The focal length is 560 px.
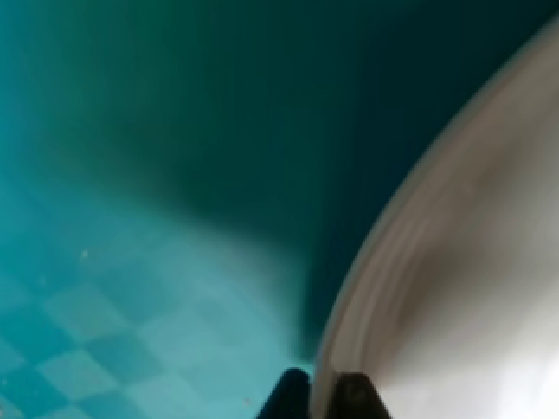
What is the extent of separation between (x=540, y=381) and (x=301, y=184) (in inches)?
2.34

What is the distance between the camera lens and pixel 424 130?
78 millimetres

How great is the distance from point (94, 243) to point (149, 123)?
25 millimetres

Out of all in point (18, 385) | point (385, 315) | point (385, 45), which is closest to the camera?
point (385, 45)

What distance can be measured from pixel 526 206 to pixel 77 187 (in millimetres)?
70

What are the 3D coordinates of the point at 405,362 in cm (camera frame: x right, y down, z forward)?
(2.3, 2.8, 10.0)

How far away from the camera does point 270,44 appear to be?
0.243 feet

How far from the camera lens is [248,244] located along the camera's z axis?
3.62 inches

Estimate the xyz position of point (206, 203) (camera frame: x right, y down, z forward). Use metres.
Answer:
(-0.011, -0.001, 0.089)

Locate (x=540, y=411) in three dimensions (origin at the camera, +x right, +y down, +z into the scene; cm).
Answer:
(5.0, 3.9, 10.4)

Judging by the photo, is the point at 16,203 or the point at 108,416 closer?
the point at 16,203

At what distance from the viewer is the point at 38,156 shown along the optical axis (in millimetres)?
87

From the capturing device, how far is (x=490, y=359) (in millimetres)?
99

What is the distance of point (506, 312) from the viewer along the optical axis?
3.68 inches

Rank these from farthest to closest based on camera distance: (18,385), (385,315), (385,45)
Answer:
(18,385), (385,315), (385,45)

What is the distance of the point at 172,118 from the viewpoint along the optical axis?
0.266ft

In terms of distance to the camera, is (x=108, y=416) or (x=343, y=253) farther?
(x=108, y=416)

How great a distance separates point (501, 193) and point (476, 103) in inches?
0.61

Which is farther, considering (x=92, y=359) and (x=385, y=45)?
(x=92, y=359)

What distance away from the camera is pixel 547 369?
9.9cm

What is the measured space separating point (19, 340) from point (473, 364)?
84 mm

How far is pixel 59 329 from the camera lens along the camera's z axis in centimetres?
10.7
